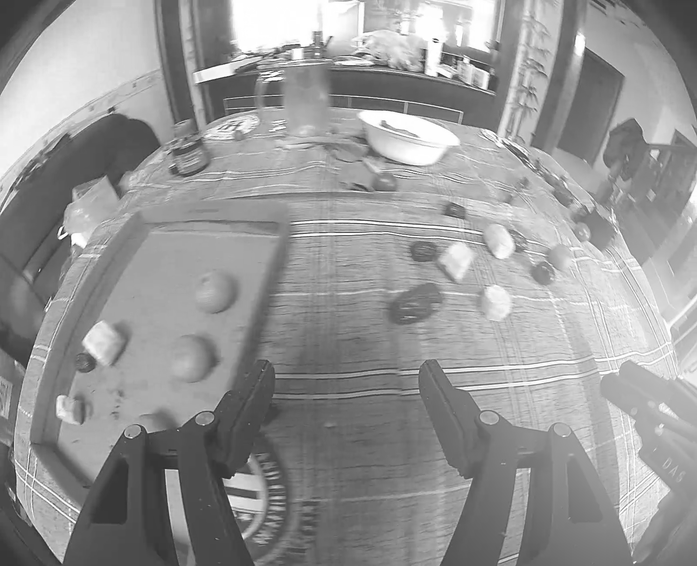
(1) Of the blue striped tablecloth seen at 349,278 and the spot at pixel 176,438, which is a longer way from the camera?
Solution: the blue striped tablecloth seen at 349,278
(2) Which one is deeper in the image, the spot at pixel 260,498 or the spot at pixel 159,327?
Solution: the spot at pixel 159,327
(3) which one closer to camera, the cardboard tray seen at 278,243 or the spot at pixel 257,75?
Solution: the cardboard tray seen at 278,243
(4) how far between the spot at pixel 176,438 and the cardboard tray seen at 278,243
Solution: approx. 163mm
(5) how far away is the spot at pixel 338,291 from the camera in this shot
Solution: approx. 220mm
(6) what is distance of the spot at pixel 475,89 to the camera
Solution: approx. 627mm
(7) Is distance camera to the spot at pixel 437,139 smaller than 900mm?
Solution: yep
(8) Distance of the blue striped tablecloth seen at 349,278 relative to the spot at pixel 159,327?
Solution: approx. 173mm
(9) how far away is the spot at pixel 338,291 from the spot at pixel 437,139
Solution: approx. 315mm
